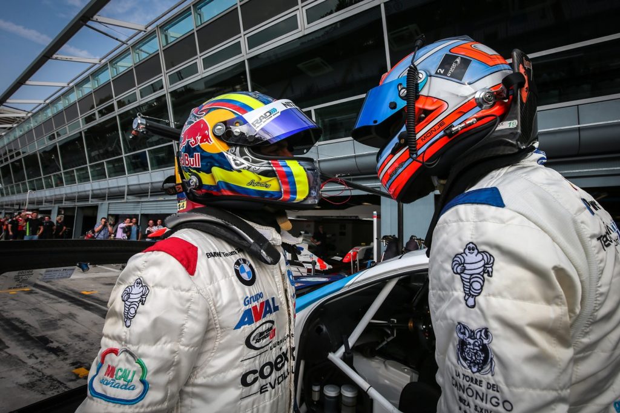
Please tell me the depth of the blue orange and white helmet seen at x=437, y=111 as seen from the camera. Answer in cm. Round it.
75 cm
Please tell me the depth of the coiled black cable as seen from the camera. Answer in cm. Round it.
75 cm
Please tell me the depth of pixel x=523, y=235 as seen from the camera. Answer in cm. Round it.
50 cm
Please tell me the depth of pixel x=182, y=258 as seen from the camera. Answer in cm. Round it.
62 cm
